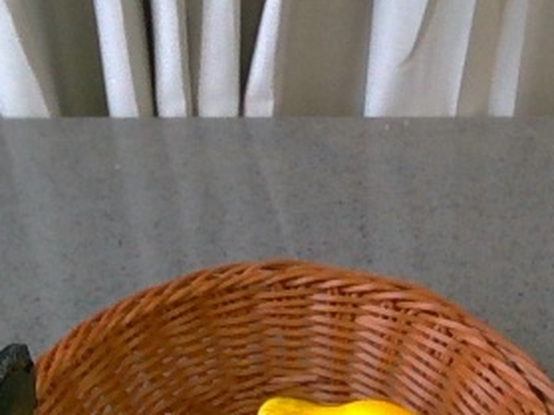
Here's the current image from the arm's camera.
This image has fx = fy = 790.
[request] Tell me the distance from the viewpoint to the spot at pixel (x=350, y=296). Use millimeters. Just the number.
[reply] 378
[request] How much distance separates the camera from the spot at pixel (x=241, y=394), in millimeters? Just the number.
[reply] 388
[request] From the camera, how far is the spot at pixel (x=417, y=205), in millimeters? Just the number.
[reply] 548
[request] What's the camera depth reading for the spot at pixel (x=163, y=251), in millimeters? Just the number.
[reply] 518
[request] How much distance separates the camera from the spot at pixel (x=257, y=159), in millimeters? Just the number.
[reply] 611
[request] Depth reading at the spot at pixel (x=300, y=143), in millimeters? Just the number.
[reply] 629
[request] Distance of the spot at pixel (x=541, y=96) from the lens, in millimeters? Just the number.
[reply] 654
